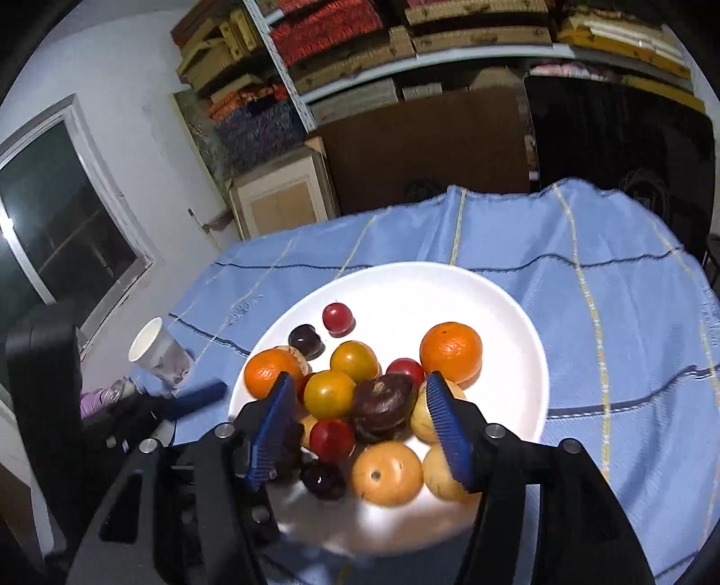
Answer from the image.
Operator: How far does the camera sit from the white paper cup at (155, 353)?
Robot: 27.3 cm
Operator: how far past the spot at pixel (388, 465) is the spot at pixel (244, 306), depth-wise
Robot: 26.2 cm
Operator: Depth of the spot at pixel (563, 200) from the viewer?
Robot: 28.0 cm
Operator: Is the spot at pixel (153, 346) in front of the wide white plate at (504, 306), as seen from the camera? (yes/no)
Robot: no
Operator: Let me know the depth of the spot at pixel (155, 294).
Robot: 110.1 cm
